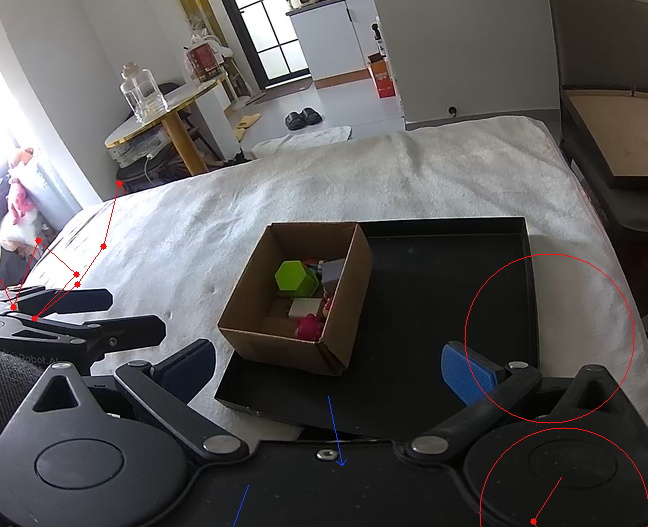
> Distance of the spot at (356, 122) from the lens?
206.2 cm
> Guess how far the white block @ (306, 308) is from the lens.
50.5 cm
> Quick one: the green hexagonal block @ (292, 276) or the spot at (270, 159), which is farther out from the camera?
the spot at (270, 159)
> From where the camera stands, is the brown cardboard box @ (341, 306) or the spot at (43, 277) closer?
the brown cardboard box @ (341, 306)
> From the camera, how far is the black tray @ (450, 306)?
45.7 cm
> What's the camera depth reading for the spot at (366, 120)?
204.6 cm
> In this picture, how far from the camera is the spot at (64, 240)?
116.8 cm
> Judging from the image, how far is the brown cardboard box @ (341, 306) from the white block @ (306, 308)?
9.6 cm
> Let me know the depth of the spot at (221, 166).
195.8 cm
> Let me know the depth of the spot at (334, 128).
203.5 cm
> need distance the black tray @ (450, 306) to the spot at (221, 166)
180.4 cm
